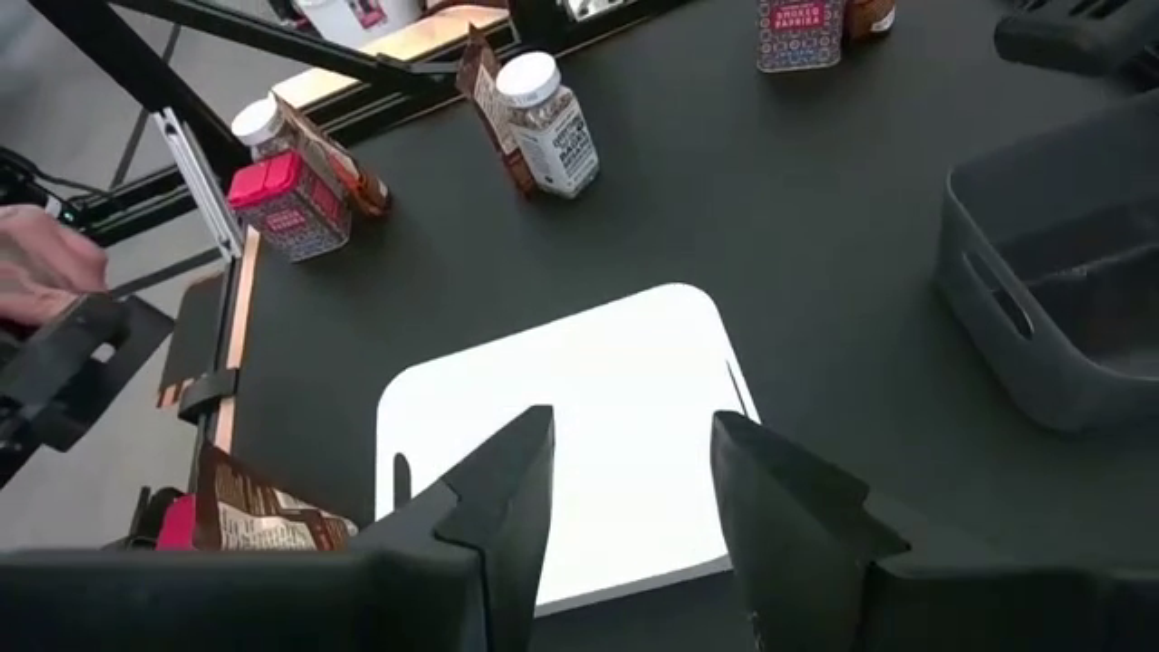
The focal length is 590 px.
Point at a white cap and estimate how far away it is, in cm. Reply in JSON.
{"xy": [529, 75], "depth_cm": 41.1}
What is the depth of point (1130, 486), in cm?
27.9
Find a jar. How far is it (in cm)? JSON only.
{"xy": [549, 125], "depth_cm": 42.5}
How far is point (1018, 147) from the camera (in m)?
0.310
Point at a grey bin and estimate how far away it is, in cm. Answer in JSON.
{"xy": [1047, 243], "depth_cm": 35.1}
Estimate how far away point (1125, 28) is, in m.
0.220
